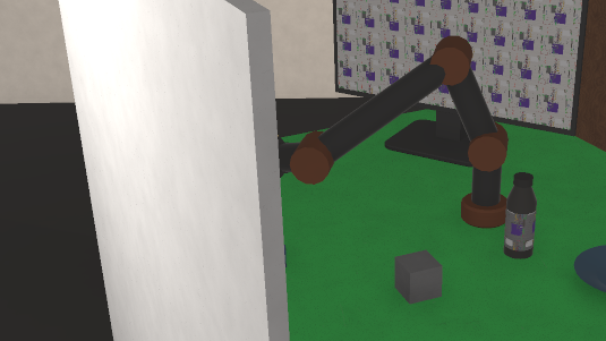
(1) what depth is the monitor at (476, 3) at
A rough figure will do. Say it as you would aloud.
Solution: One hundred seventy-one centimetres
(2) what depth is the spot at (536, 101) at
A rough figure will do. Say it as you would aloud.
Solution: One hundred seventy-one centimetres
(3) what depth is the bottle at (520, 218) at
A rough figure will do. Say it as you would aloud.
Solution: One hundred forty centimetres
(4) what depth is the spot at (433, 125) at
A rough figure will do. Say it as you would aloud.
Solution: One hundred ninety-four centimetres
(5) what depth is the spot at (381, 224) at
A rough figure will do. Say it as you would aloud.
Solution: One hundred fifty-five centimetres
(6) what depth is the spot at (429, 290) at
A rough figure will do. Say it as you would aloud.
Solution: One hundred thirty-three centimetres
